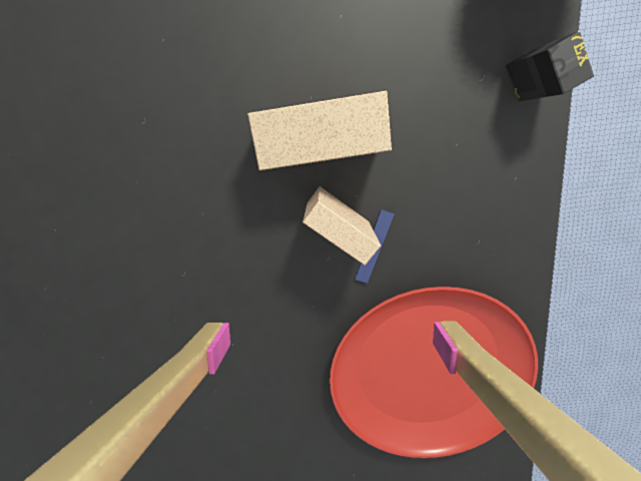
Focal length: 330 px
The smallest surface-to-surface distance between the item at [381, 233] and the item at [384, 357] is 0.026 m.
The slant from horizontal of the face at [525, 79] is 90 deg.
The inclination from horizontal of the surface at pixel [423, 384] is 0 deg.
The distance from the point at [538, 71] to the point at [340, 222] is 0.196 m.
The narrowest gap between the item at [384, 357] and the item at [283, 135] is 0.145 m.
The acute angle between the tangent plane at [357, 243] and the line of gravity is 90 deg.
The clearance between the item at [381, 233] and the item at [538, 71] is 0.151 m.
